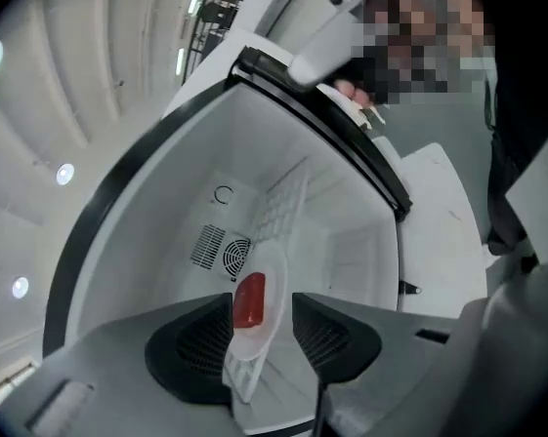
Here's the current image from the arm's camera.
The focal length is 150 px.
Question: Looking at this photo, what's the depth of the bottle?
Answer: I can't answer that: there isn't a bottle in the photo.

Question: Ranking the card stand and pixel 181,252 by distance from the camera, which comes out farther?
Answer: This photo doesn't show any card stand.

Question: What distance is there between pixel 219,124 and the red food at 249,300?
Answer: 226 millimetres

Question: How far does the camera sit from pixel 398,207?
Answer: 317 millimetres

